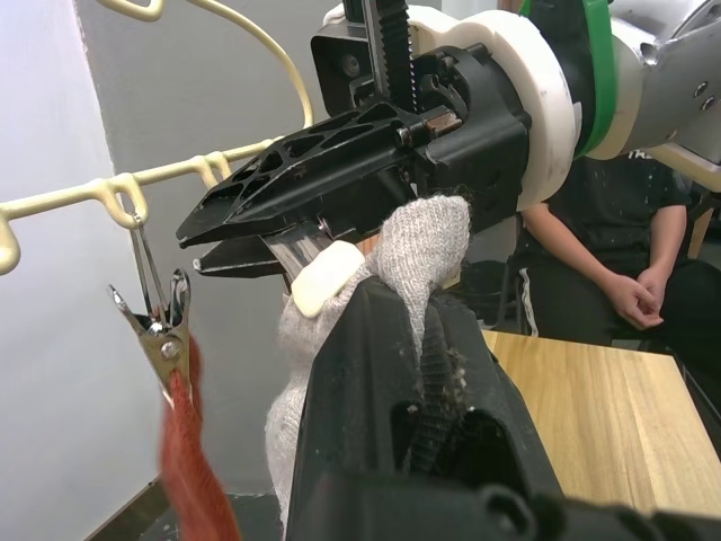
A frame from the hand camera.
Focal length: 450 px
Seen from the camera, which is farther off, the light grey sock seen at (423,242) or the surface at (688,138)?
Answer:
surface at (688,138)
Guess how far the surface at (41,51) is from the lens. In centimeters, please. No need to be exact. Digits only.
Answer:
76
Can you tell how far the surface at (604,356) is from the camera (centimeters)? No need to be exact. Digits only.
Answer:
44
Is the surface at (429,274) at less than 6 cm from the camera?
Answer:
nope
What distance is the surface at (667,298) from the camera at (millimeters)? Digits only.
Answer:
935
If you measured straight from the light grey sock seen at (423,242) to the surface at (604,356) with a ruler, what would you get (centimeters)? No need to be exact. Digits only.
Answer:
44
